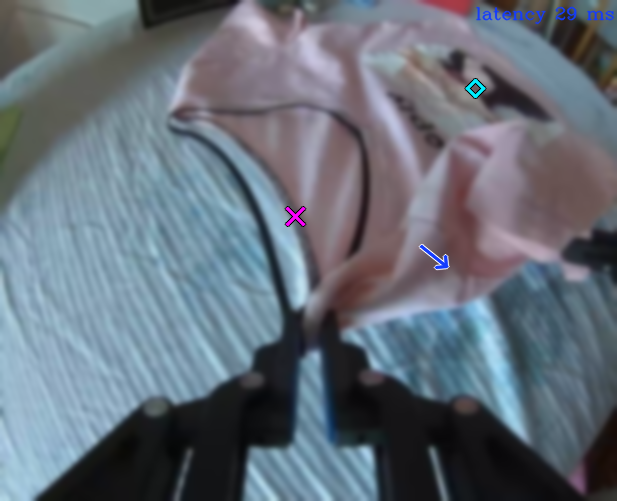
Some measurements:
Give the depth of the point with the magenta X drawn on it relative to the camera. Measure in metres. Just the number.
0.199
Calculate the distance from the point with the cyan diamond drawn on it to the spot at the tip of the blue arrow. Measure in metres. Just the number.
0.306
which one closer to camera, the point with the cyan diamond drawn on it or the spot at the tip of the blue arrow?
spot at the tip of the blue arrow
